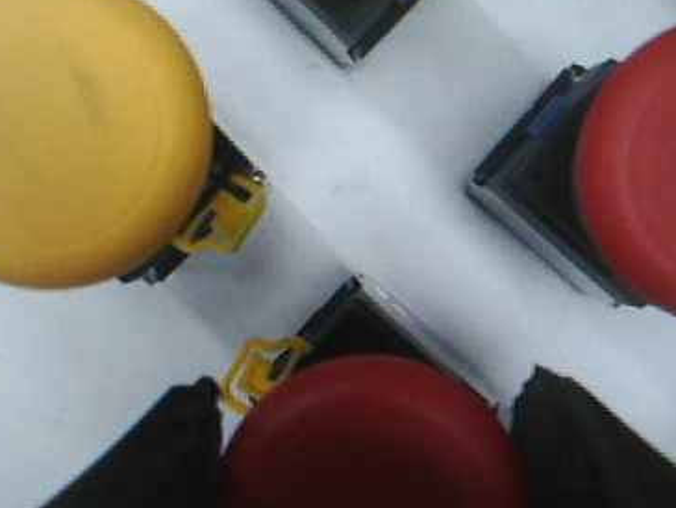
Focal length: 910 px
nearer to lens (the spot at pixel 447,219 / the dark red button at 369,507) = dark red button at 369,507
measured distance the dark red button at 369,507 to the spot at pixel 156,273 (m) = 0.069
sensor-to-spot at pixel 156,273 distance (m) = 0.162
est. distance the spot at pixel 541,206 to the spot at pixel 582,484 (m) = 0.059
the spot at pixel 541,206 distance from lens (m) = 0.147
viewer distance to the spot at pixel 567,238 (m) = 0.149
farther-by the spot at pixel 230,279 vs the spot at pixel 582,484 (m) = 0.084
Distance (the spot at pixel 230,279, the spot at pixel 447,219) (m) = 0.045
